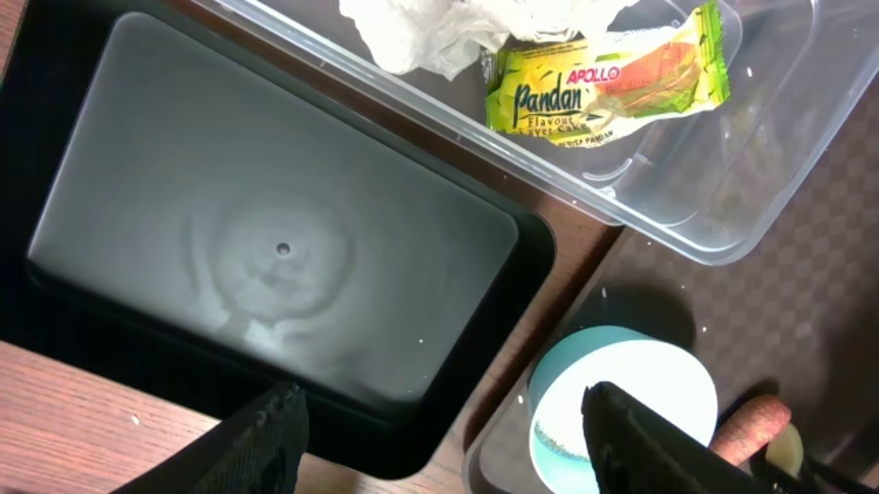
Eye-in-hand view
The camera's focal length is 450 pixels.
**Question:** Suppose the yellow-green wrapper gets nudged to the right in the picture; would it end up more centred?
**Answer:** no

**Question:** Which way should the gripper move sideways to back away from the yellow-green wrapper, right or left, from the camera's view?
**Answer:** left

